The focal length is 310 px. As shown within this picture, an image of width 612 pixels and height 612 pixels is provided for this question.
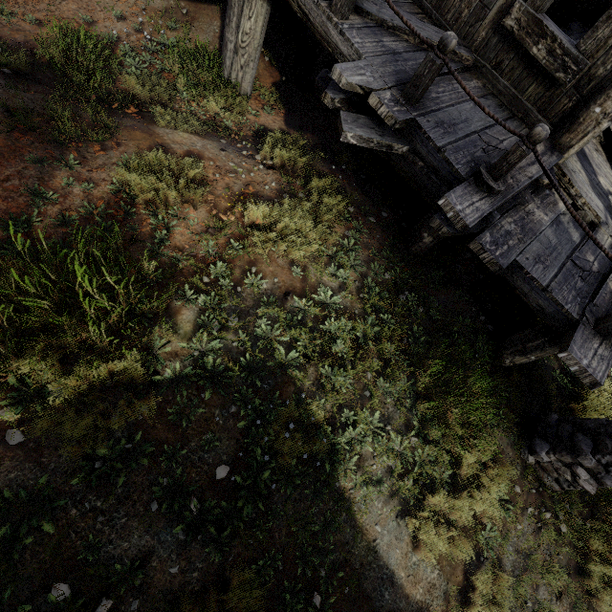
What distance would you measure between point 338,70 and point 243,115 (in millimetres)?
2814

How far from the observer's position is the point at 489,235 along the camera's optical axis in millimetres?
3854

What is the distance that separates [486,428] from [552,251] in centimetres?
257

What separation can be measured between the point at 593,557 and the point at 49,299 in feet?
23.4

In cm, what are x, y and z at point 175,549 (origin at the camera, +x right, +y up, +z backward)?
(-108, -201, -253)

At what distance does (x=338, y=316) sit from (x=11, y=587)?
3458mm

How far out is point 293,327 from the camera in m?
3.60

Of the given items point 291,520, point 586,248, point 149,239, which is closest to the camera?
point 291,520

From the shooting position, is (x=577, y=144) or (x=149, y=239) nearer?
(x=149, y=239)

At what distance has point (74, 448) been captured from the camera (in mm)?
2359

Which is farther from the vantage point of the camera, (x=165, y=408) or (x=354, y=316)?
(x=354, y=316)

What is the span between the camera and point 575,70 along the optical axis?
4.28 metres

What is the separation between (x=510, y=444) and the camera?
13.9ft

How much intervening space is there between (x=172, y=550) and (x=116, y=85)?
6.78 meters

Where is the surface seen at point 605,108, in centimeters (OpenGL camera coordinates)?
(414, 273, -423)

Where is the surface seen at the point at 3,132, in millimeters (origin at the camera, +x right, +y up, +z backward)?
(-3369, 1932, -3406)

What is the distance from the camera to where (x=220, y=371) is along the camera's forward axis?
3076 mm

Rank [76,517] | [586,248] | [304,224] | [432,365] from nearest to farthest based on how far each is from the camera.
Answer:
[76,517]
[432,365]
[304,224]
[586,248]

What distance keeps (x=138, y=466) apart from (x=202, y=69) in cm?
679

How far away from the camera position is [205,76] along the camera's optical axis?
5750 millimetres

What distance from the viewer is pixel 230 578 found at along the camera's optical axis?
101 inches

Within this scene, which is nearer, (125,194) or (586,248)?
(125,194)

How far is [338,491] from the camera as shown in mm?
3172
